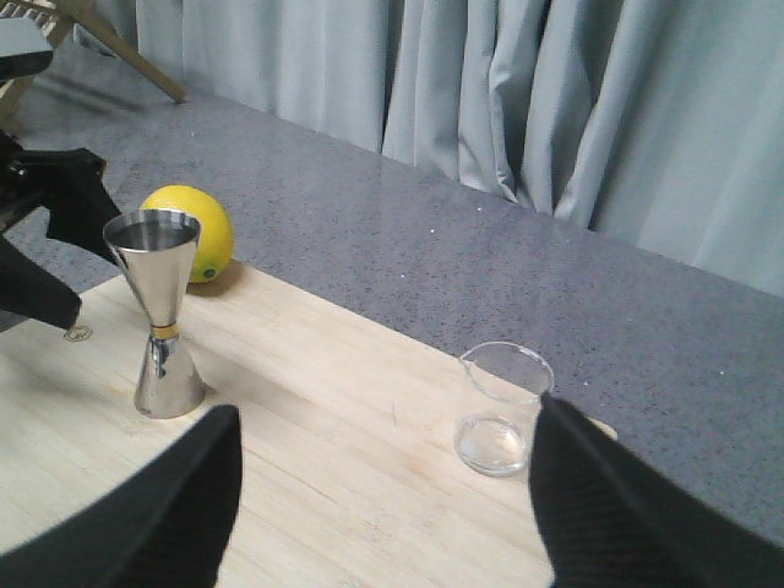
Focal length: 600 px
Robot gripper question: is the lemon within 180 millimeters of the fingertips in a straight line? no
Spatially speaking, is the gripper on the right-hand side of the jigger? yes
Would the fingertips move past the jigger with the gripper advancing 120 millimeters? no
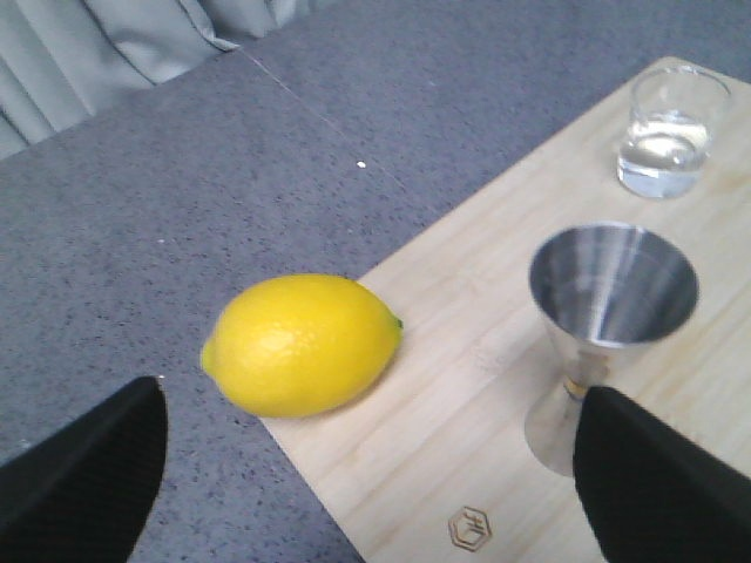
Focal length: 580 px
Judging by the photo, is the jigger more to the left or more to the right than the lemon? right
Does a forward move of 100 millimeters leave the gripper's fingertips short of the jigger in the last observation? no
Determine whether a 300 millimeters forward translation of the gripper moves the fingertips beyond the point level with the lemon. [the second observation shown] yes
